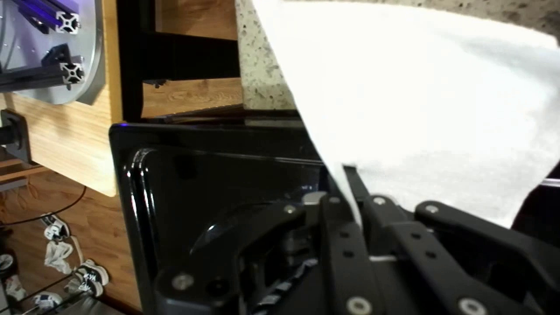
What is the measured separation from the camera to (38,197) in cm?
281.5

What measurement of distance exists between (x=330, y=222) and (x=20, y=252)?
4.27 m

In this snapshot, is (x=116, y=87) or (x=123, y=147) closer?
(x=123, y=147)

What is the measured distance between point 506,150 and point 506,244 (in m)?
0.07

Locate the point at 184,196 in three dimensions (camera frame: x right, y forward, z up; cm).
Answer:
(-7.5, 24.7, -2.9)

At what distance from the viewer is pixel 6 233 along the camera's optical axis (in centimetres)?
335.8

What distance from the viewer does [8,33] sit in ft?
1.64

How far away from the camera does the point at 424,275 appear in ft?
0.27

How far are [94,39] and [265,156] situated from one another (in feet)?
1.16

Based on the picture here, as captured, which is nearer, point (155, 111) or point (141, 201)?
point (141, 201)

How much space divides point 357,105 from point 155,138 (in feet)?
0.51

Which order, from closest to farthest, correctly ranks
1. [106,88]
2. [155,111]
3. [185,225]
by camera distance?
[185,225]
[106,88]
[155,111]

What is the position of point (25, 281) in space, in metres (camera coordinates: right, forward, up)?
(-2.734, 3.421, -1.311)

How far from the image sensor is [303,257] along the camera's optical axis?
12.4 cm

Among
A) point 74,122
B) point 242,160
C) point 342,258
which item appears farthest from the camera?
point 74,122

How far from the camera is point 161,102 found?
4.749 feet

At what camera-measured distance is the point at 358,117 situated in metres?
0.16

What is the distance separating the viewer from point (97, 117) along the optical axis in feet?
1.55

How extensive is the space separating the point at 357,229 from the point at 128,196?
9.10 inches

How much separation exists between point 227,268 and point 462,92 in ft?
0.46

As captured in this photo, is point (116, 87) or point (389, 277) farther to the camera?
point (116, 87)

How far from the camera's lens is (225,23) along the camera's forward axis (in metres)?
1.20

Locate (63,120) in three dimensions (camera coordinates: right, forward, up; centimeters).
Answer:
(-35.3, 51.9, 6.1)
